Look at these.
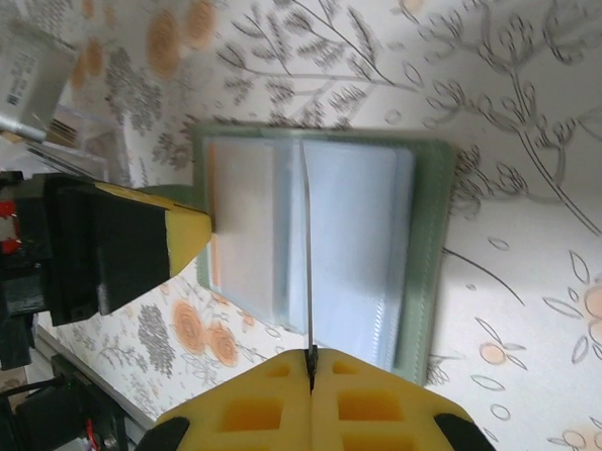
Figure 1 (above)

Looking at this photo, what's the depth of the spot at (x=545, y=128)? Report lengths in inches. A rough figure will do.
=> 5 inches.
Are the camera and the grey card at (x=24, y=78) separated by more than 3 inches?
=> Yep.
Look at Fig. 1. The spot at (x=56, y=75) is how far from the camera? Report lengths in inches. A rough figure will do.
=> 6 inches.
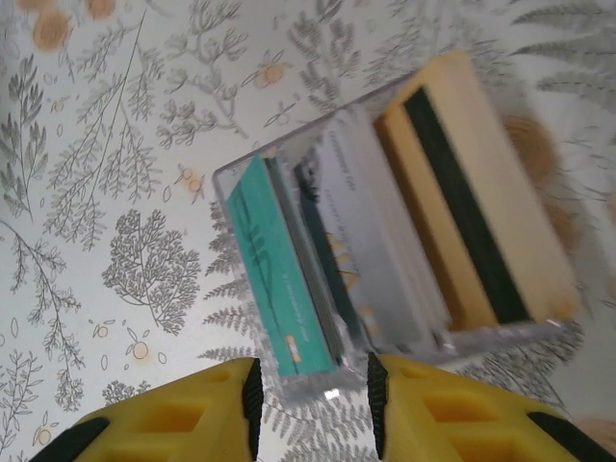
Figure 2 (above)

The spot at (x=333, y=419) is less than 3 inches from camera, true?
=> Nope.
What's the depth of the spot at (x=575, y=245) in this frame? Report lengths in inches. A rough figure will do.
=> 7 inches.
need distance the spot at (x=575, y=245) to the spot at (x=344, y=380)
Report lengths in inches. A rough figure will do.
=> 5 inches.
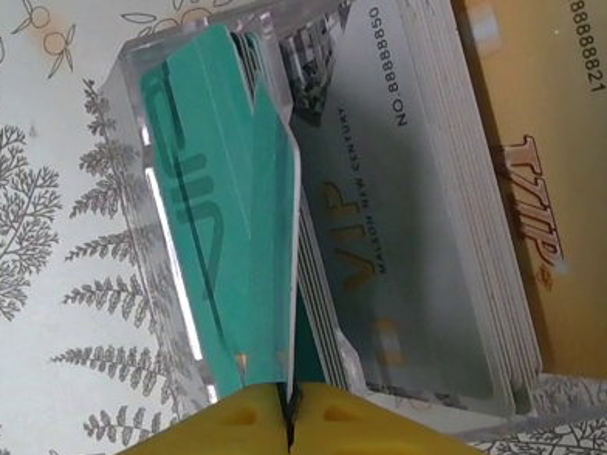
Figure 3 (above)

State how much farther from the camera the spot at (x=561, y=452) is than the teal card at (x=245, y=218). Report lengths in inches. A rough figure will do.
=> 2 inches.
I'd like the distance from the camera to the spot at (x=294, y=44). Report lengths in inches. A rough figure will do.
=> 5 inches.
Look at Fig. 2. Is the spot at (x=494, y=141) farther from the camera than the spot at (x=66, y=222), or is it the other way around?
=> The spot at (x=66, y=222).
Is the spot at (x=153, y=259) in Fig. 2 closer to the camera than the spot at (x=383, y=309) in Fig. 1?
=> Nope.
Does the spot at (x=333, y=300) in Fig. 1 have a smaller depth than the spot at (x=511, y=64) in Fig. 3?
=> Nope.
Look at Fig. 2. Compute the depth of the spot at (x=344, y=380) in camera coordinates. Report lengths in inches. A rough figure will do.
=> 6 inches.
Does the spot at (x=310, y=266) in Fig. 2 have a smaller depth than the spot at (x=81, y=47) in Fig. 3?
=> Yep.
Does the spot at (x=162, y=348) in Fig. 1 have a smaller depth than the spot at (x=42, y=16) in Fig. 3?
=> Nope.
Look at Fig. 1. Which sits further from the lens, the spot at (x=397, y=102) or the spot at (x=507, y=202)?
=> The spot at (x=397, y=102).
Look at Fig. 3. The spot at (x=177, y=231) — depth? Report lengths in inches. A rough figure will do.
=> 6 inches.
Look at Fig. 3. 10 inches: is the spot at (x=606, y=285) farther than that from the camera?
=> Nope.
